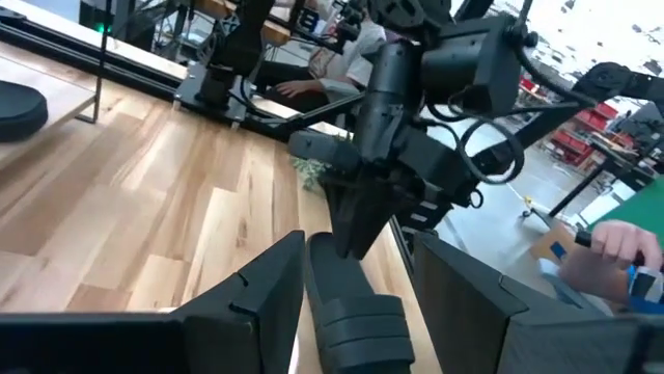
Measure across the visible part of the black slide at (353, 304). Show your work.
True size ≈ 9.5 cm
Edges: (313, 312), (394, 296)
Size in the image = √((394 - 313)² + (312 - 296)²) = 83 px
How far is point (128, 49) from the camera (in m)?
0.689
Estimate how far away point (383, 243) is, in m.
0.581
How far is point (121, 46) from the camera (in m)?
0.689
